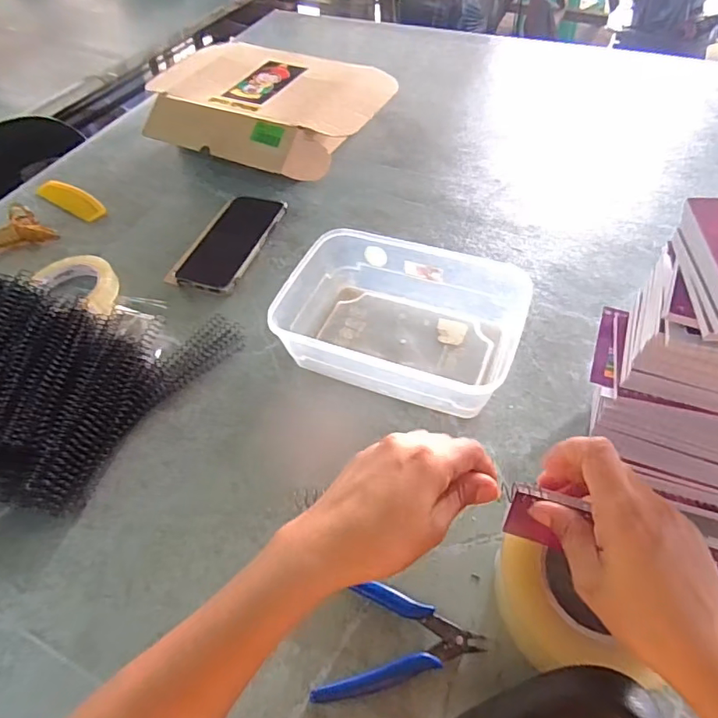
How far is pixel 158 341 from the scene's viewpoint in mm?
576

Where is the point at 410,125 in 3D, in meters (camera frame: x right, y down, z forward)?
(0.085, -0.382, 0.832)

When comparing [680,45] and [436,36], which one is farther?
[680,45]

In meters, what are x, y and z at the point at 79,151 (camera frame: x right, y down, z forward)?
(-0.468, -0.350, 0.876)

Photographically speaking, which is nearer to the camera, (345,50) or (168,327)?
(168,327)

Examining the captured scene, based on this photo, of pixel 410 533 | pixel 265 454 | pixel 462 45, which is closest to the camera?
pixel 410 533

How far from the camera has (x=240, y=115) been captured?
2.502ft

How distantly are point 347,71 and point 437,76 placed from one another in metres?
0.213

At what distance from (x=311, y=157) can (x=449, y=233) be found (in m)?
0.236

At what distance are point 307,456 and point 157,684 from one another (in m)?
0.239

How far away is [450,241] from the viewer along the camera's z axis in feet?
2.145

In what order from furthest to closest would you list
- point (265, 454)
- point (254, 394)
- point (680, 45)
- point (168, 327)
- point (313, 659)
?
point (680, 45)
point (168, 327)
point (254, 394)
point (265, 454)
point (313, 659)

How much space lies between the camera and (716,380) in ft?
1.049

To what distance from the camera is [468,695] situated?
368 millimetres

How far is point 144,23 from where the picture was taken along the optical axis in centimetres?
180.9

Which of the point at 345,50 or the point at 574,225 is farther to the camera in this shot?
the point at 345,50

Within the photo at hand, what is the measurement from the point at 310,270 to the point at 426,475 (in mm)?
335

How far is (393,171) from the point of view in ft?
2.497

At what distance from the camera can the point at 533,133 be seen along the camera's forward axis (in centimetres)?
80.2

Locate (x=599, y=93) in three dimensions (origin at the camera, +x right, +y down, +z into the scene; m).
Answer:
(0.418, -0.461, 0.866)

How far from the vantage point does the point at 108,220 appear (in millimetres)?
757

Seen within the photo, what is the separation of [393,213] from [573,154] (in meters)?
0.297
